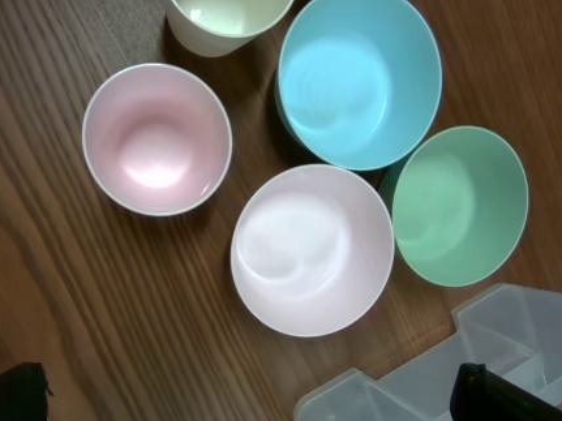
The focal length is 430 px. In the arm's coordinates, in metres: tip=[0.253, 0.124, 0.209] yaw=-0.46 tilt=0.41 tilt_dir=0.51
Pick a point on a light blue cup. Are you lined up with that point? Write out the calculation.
Light blue cup: pixel (360, 72)
Spot straight below the gripper: (178, 243)
Gap right in the image ~ 0.139 m
Gap up in the image ~ 0.130 m
Image right, in the arm's axes = (cos(yaw), sin(yaw)) = (cos(-0.46), sin(-0.46)) = (0.896, -0.444)
Image up, in the arm's axes = (-sin(yaw), cos(yaw)) = (0.444, 0.896)
Move = gap right * image right + gap up * image up = 0.139 * (0.896, -0.444) + 0.130 * (0.444, 0.896) = (0.182, 0.055) m
New position = tip + move = (0.253, 0.124) + (0.182, 0.055) = (0.435, 0.179) m
Length of the move = sqrt(0.182**2 + 0.055**2) = 0.190 m
Lined up (within 0.02 m)? 0.190 >= 0.02, so no
